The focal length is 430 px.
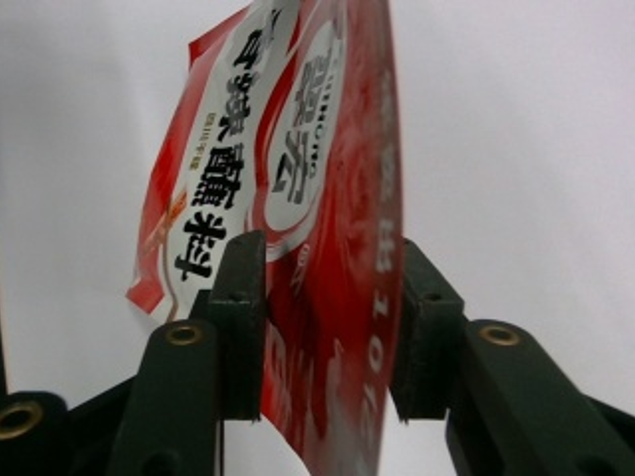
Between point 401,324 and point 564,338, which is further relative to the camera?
point 564,338

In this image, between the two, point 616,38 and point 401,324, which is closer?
point 401,324

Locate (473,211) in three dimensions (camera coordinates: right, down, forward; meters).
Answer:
(0.096, -0.017, 0.277)

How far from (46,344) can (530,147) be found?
32.0 cm

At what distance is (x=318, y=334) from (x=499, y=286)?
0.626ft

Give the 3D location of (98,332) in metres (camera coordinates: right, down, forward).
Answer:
(-0.121, 0.052, 0.228)

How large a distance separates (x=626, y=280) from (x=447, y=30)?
0.205m

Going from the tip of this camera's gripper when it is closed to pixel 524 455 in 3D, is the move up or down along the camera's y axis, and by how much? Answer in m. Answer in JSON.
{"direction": "down", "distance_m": 0.019}

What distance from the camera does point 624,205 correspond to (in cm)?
28.9

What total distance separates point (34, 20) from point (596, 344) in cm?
42.0

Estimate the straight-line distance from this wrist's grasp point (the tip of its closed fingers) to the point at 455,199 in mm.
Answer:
189

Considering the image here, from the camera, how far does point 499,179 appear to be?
28.6 centimetres

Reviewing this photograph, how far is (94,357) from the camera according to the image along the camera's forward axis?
22.4 cm

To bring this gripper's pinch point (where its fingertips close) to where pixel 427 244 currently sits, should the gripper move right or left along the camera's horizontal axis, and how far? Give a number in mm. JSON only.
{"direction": "right", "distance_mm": 66}

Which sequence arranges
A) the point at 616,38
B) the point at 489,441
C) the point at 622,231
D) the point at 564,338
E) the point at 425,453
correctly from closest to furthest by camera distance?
1. the point at 489,441
2. the point at 425,453
3. the point at 564,338
4. the point at 622,231
5. the point at 616,38

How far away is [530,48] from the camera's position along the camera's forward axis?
0.325 m

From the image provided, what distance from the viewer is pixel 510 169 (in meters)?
0.290

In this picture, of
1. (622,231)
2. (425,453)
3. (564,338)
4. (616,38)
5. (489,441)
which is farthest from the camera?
(616,38)

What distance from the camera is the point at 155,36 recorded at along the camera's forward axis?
29.5cm

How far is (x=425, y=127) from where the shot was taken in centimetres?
29.3

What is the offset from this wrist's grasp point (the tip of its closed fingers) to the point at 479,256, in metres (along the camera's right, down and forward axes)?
(0.097, 0.005, 0.155)

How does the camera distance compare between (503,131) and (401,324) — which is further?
(503,131)

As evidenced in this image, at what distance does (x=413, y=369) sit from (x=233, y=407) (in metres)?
0.033

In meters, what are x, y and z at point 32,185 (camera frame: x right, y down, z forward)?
(-0.176, -0.033, 0.251)

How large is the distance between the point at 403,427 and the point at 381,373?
0.606 feet

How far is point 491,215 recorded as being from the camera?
277mm

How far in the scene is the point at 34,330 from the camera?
0.225 meters
